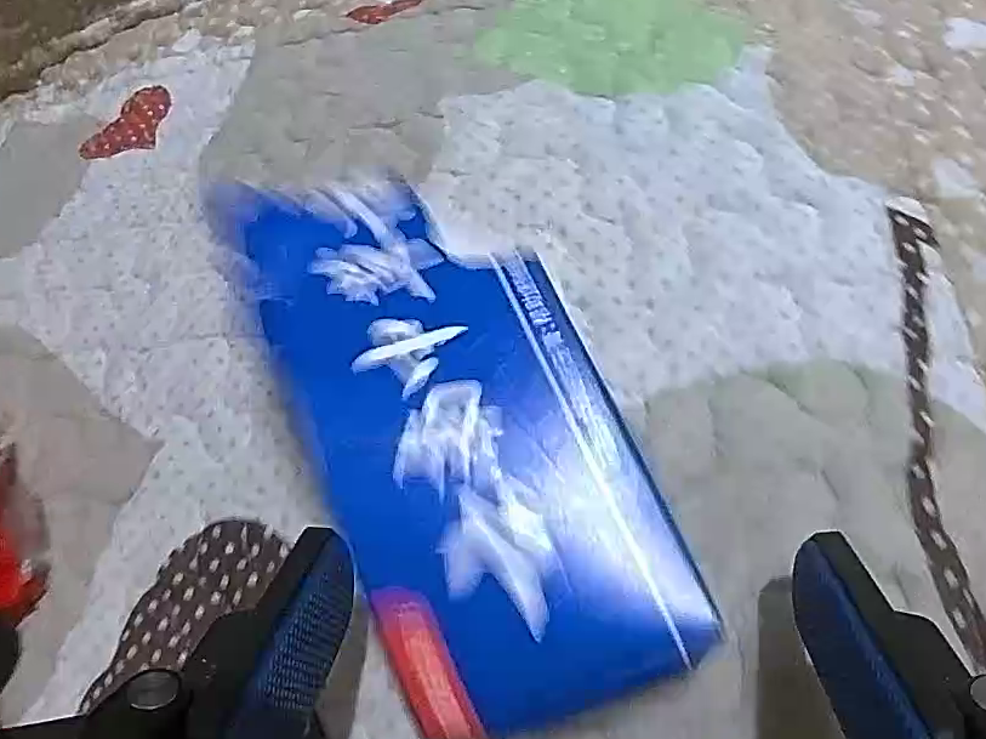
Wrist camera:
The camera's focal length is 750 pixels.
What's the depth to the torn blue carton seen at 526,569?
133 millimetres.
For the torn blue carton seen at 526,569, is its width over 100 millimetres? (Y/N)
N
